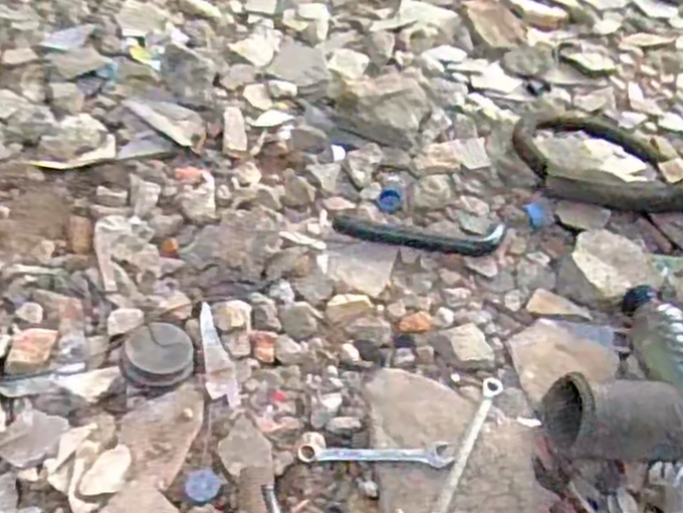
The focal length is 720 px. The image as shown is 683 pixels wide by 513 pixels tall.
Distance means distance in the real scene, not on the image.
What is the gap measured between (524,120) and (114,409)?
666 mm

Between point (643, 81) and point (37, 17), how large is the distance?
92.6 centimetres

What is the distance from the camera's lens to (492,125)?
0.998 metres

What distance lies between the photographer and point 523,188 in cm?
93.4

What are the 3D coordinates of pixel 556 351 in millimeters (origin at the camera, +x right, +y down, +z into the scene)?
(230, 101, 767)

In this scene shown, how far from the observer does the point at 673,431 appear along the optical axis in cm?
67.4

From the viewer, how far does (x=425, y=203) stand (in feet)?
3.002

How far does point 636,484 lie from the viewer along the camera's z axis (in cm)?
69.3

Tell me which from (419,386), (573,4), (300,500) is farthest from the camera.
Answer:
(573,4)

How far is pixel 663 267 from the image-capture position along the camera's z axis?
0.847 m

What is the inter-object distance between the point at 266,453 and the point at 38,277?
32.0cm

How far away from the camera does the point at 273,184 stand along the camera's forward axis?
3.018 ft

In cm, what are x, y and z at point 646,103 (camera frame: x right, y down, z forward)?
(44.6, -22.4, 105.3)

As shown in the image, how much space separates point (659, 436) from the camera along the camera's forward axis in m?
0.673

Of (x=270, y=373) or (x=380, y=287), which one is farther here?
(x=380, y=287)

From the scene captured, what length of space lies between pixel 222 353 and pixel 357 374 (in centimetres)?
14.1

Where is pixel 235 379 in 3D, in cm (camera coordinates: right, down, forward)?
(-10.7, 12.4, 72.7)

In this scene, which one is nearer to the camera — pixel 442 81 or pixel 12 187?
pixel 12 187

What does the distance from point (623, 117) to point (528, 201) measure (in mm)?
233

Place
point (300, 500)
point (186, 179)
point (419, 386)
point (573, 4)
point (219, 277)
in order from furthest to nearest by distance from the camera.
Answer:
point (573, 4) > point (186, 179) > point (219, 277) > point (419, 386) > point (300, 500)

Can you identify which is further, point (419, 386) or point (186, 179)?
point (186, 179)

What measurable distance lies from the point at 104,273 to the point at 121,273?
17 millimetres

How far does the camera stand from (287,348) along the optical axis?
76.5 centimetres
